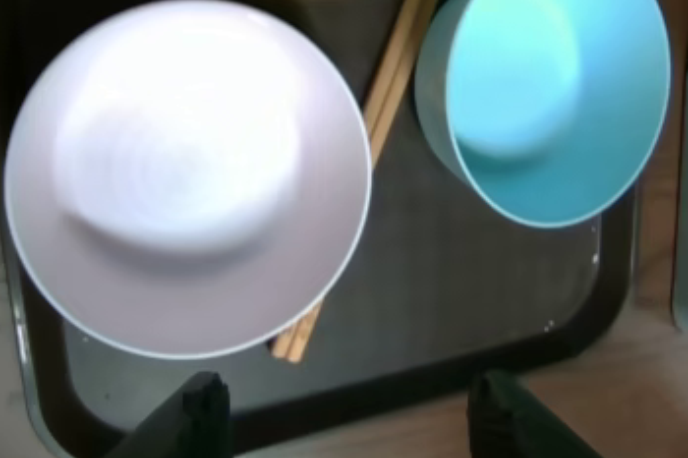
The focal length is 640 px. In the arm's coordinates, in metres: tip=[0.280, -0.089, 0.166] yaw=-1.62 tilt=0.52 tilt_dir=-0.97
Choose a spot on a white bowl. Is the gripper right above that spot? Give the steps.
White bowl: at (189, 166)
Spot straight below the gripper: (159, 203)
Error right in the image ≈ 0.011 m
Error up in the image ≈ 0.015 m
Image right, in the arm's axes = (cos(yaw), sin(yaw)) = (cos(-1.62), sin(-1.62)) = (-0.049, -0.999)
Image up, in the arm's axes = (-sin(yaw), cos(yaw)) = (0.999, -0.049)
Move = error right × image right + error up × image up = 0.011 × (-0.049, -0.999) + 0.015 × (0.999, -0.049) = (0.014, -0.012) m
Goal = tip + move = (0.280, -0.089) + (0.014, -0.012) = (0.294, -0.101) m
Length of the move = √(0.014² + (-0.012)²) = 0.018 m
Lined up (within 0.02 m)? 0.018 < 0.02, so yes
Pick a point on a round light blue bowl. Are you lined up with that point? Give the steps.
Round light blue bowl: at (543, 79)
Spot straight below the gripper: (159, 203)
Error right in the image ≈ 0.184 m
Error up in the image ≈ 0.050 m
Image right, in the arm's axes = (cos(yaw), sin(yaw)) = (cos(-1.62), sin(-1.62)) = (-0.049, -0.999)
Image up, in the arm's axes = (-sin(yaw), cos(yaw)) = (0.999, -0.049)
Move = error right × image right + error up × image up = 0.184 × (-0.049, -0.999) + 0.050 × (0.999, -0.049) = (0.041, -0.186) m
Goal = tip + move = (0.280, -0.089) + (0.041, -0.186) = (0.321, -0.275) m
Length of the move = √(0.041² + (-0.186)²) = 0.190 m
Lined up (within 0.02 m)? 0.190 ≥ 0.02, so no
